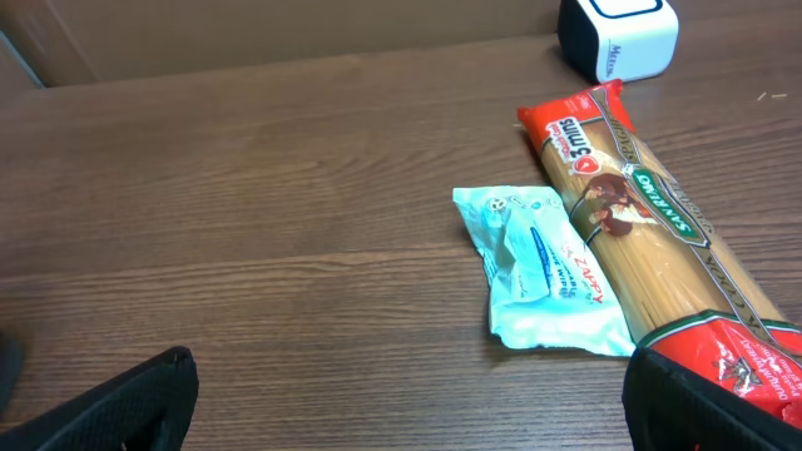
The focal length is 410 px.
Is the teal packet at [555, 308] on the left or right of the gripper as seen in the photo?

Confirmed: right.

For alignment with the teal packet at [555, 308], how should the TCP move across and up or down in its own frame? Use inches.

It's 3.5 inches right and 2.9 inches down in the gripper's frame.

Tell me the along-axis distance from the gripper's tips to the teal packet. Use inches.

4.7 inches ahead.

